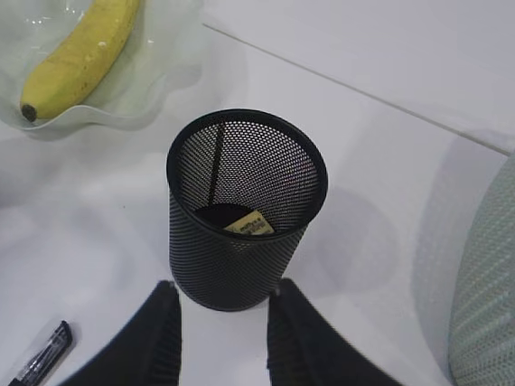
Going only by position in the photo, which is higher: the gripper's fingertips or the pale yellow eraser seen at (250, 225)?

the pale yellow eraser seen at (250, 225)

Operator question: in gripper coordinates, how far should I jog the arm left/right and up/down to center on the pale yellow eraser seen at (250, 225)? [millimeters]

22 to the right; 70 down

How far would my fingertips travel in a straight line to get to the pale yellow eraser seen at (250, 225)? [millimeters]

186

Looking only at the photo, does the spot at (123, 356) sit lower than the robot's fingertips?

yes

